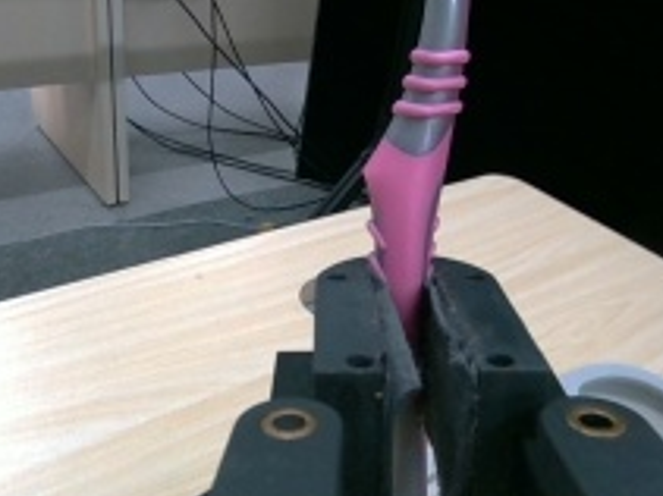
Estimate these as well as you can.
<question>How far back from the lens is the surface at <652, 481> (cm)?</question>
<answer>5.9cm.</answer>
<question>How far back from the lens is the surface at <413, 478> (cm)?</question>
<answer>9.0cm.</answer>
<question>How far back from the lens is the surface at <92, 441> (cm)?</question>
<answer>30.0cm.</answer>
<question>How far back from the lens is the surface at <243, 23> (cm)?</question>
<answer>165.2cm.</answer>
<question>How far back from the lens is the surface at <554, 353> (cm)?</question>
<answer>39.4cm.</answer>
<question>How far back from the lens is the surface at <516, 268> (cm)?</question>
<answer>46.8cm.</answer>
